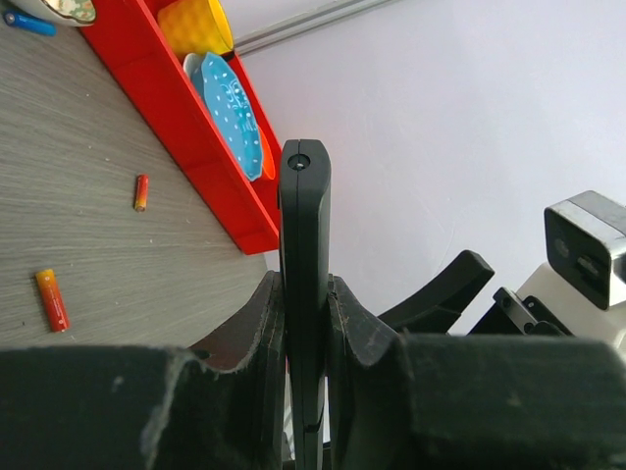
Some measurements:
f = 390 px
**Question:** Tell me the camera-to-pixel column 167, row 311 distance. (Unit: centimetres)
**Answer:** 39.6

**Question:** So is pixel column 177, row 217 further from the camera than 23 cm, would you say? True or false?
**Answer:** True

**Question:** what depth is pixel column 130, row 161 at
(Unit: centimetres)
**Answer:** 40.4

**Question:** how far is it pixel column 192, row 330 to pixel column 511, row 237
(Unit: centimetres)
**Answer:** 61.0

